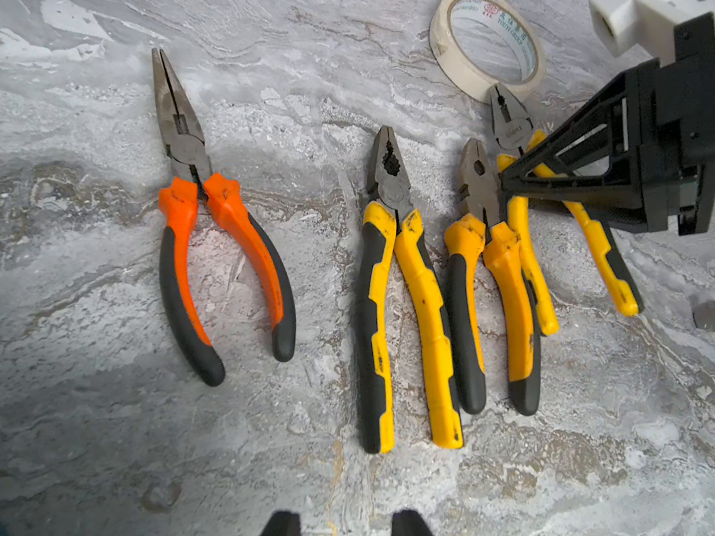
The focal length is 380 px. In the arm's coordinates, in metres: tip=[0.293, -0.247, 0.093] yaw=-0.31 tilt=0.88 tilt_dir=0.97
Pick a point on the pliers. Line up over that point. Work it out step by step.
Pliers: pixel (181, 130)
Where the gripper would land: (285, 508)
Error right in the picture ≈ -0.064 m
Error up in the picture ≈ 0.161 m
Picture right, in the arm's axes = (cos(yaw), sin(yaw)) = (cos(-0.31), sin(-0.31)) = (0.952, -0.305)
Picture up, in the arm's axes = (-sin(yaw), cos(yaw)) = (0.305, 0.952)
Move = error right × picture right + error up × picture up = -0.064 × (0.952, -0.305) + 0.161 × (0.305, 0.952) = (-0.012, 0.173) m
New position = tip + move = (0.293, -0.247) + (-0.012, 0.173) = (0.281, -0.074) m
Distance to move = √((-0.012)² + 0.173²) = 0.173 m
Already lined up (within 0.02 m)? 0.173 ≥ 0.02, so no
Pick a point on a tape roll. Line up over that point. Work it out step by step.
Tape roll: pixel (501, 18)
Where the gripper would land: (285, 508)
Error right in the picture ≈ 0.162 m
Error up in the picture ≈ 0.353 m
Picture right, in the arm's axes = (cos(yaw), sin(yaw)) = (cos(-0.31), sin(-0.31)) = (0.952, -0.305)
Picture up, in the arm's axes = (-sin(yaw), cos(yaw)) = (0.305, 0.952)
Move = error right × picture right + error up × picture up = 0.162 × (0.952, -0.305) + 0.353 × (0.305, 0.952) = (0.262, 0.287) m
New position = tip + move = (0.293, -0.247) + (0.262, 0.287) = (0.555, 0.040) m
Distance to move = √(0.262² + 0.287²) = 0.389 m
Already lined up (within 0.02 m)? 0.389 ≥ 0.02, so no
